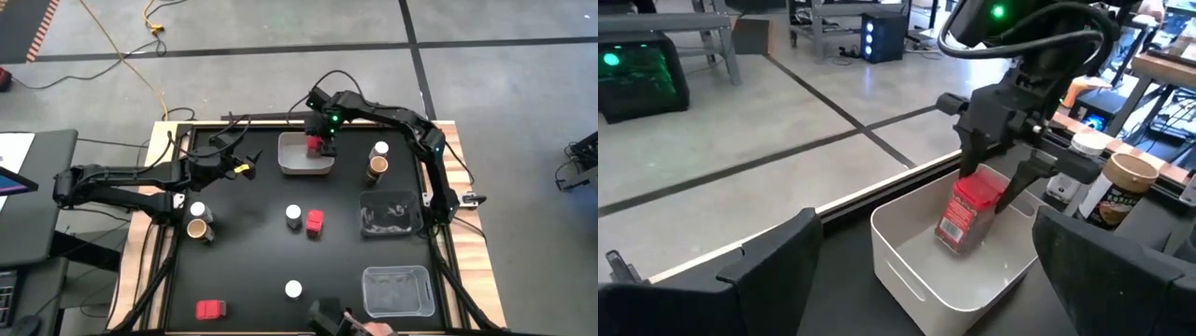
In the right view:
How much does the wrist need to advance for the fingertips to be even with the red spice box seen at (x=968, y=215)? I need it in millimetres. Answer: Something like 201 millimetres.
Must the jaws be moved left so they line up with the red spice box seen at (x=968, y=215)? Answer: no
